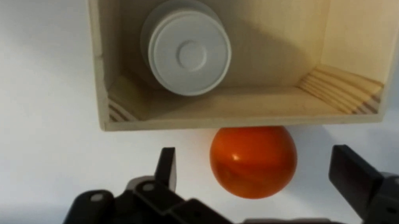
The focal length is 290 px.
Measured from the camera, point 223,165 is 16.0 cm away.
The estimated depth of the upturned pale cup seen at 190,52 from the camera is 11.8 cm.
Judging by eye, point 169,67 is 11.9 cm from the camera.
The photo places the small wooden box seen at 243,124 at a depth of 13.3 cm.
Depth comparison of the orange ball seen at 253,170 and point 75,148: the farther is point 75,148.
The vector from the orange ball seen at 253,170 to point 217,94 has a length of 4.6 cm.
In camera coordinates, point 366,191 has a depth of 12.5 cm.
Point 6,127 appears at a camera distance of 17.5 cm.
